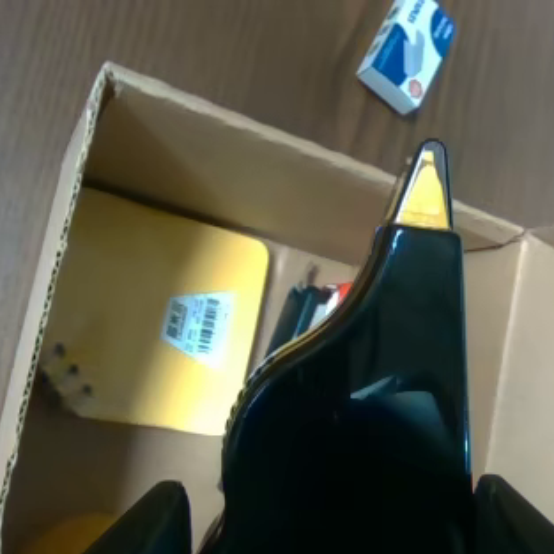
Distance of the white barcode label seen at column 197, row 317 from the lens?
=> ~21.9 centimetres.
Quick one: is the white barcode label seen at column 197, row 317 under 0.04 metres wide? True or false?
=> True.
